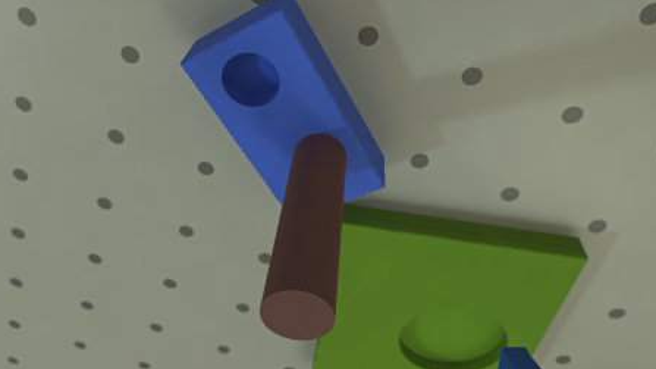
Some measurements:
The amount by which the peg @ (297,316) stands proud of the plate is 2.7 inches.
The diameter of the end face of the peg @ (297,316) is 0.7 inches.
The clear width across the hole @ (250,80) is 0.8 inches.
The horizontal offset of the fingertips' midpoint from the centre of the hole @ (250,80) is 0.9 inches.
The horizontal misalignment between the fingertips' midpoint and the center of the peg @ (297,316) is 0.6 inches.
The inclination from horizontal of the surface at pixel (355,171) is 0°.
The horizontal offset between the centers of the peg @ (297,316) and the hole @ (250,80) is 1.4 inches.
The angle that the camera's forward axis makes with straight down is 37°.
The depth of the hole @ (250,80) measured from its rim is 0.4 inches.
